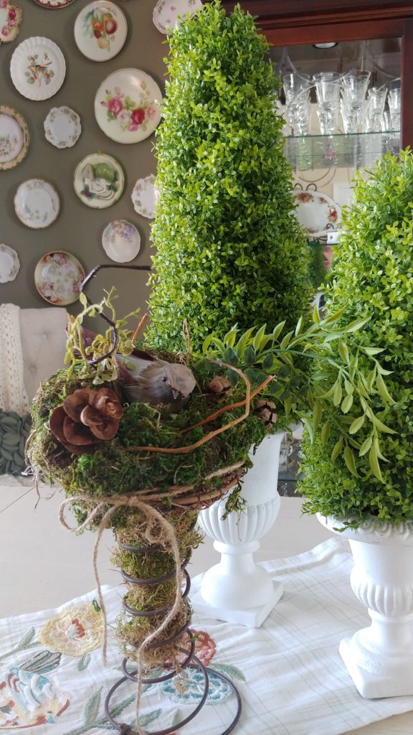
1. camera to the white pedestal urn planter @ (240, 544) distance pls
Around 1.014 m
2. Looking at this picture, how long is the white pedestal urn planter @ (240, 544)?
Around 0.199 m
